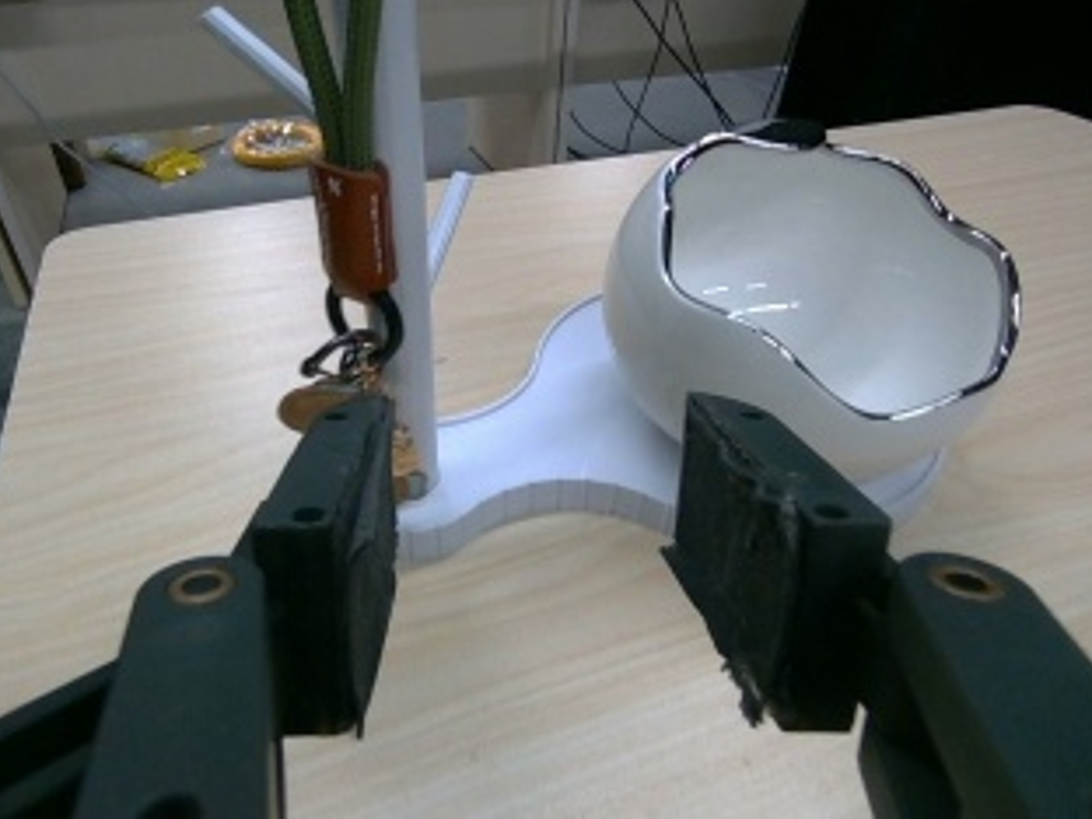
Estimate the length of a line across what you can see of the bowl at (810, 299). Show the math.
Physical span: about 13.2 cm
Edges: (612, 250), (1013, 350)
Span in the image = sqrt((1013 - 612)^2 + (350 - 250)^2) = 413 px
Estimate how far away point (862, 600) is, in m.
0.073
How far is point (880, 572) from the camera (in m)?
0.072
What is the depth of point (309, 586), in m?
0.073
